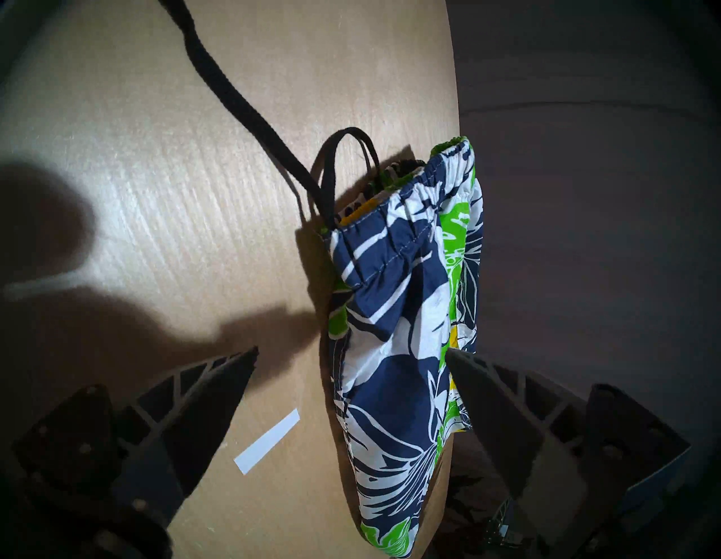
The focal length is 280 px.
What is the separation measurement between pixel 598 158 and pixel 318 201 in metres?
0.854

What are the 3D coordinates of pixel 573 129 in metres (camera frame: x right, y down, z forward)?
(0.572, -0.392, 0.614)

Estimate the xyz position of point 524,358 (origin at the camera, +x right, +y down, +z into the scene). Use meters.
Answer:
(0.609, 0.292, 0.934)

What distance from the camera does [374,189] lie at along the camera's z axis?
18.8 cm

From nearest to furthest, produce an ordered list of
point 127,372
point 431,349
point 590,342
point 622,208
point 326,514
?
1. point 127,372
2. point 431,349
3. point 326,514
4. point 622,208
5. point 590,342

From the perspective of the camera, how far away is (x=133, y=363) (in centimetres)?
8.7

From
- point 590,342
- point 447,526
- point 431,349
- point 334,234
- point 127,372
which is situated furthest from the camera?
point 447,526

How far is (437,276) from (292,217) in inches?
3.41

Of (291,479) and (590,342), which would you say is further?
(590,342)

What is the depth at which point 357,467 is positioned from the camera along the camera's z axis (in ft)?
0.611

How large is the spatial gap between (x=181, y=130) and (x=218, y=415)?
0.100 m

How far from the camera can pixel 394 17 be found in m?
0.192

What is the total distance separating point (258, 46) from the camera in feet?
0.351

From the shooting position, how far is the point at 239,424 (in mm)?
126

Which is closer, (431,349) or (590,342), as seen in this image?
(431,349)

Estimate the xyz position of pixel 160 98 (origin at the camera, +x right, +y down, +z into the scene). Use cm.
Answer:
(-6.9, -6.3, 8.1)

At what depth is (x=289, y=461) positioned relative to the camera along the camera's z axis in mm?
157

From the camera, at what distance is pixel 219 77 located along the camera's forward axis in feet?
0.314

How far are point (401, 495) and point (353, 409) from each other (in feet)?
0.332

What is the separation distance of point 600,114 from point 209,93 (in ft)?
2.939

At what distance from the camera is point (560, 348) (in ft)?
2.785

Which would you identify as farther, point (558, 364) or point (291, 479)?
point (558, 364)

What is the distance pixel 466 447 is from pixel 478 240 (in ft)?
4.327
